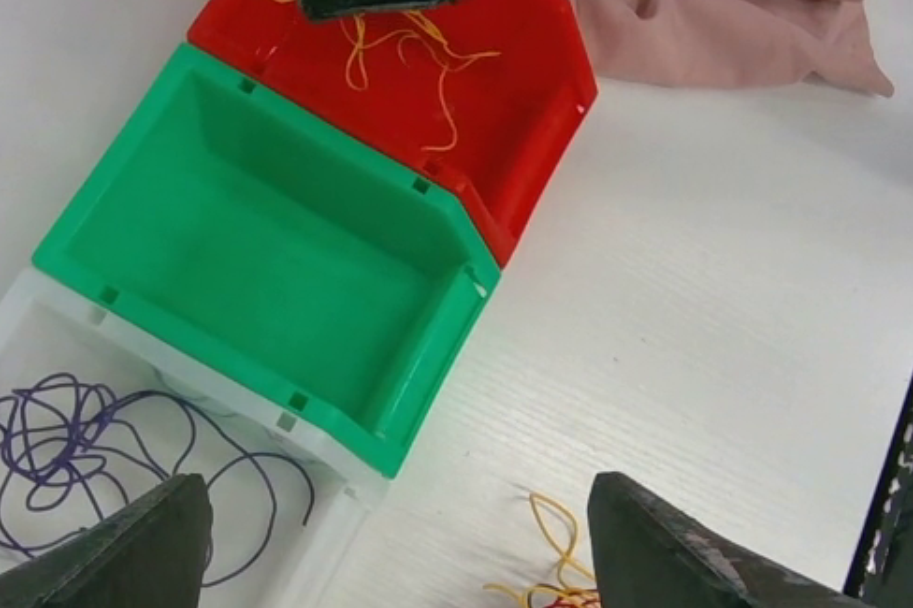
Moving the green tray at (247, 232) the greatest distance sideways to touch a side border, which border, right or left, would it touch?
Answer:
right
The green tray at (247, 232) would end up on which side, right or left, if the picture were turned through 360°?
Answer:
left
